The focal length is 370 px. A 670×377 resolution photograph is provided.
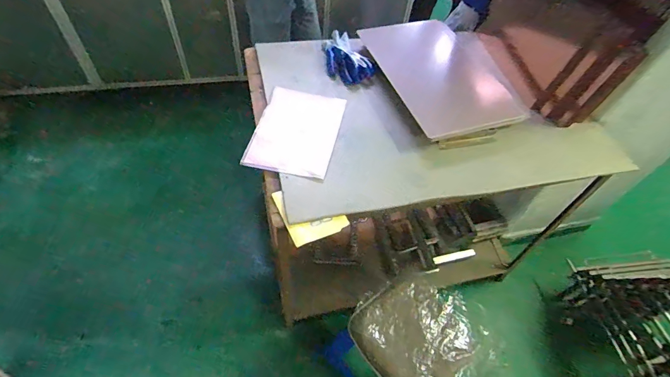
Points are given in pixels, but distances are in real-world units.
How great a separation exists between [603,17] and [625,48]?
15.4 centimetres

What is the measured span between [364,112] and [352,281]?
1.877ft

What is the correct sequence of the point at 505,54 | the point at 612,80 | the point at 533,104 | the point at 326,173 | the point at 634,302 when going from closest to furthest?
the point at 326,173
the point at 612,80
the point at 533,104
the point at 505,54
the point at 634,302

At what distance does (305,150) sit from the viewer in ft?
3.278

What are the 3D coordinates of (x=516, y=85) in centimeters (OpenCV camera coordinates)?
(66.1, -37.5, 134.6)

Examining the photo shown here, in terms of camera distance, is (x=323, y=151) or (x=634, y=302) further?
(x=634, y=302)

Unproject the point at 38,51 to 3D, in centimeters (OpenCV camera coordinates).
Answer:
(-152.8, -70.4, 189.8)

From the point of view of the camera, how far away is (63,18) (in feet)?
6.021

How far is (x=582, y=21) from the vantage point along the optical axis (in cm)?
117.3

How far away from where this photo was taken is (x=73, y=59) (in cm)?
194.9

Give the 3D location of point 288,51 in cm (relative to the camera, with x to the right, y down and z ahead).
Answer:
(-15.9, -46.7, 125.9)

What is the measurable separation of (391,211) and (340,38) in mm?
816

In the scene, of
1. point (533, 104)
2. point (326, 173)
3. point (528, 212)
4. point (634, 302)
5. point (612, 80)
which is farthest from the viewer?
point (634, 302)

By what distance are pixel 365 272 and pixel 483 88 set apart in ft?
2.875

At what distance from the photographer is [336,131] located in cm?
105.2

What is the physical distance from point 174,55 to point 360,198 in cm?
162.5

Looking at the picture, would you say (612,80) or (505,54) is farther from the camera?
(505,54)

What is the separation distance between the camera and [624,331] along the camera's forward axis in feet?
5.361

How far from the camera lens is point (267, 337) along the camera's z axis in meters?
1.293

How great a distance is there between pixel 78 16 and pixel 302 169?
5.525ft

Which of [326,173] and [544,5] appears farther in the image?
[544,5]

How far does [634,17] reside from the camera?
1.040 meters

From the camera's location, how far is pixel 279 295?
1.310 m
